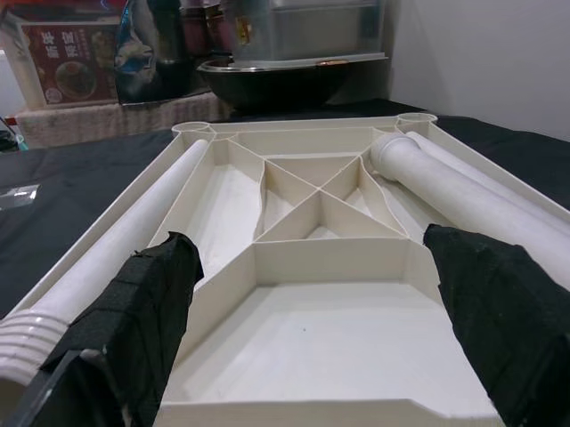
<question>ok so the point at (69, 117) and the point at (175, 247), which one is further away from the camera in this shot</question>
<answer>point at (69, 117)</answer>
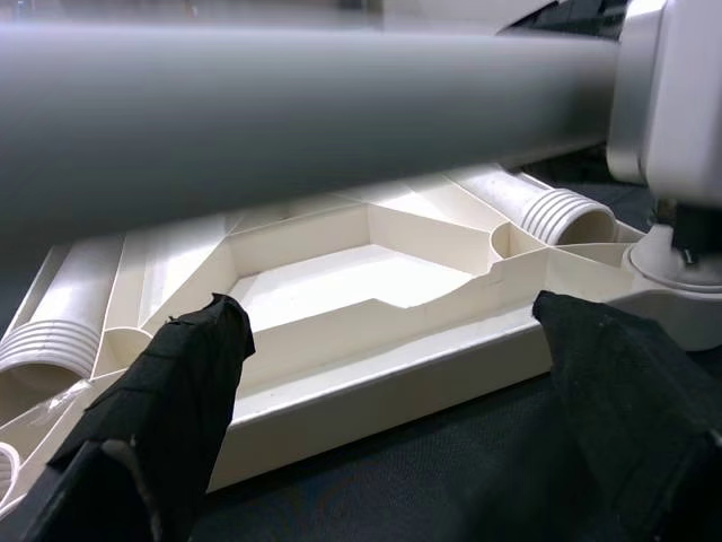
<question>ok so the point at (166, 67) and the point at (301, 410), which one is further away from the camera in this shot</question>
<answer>point at (301, 410)</answer>
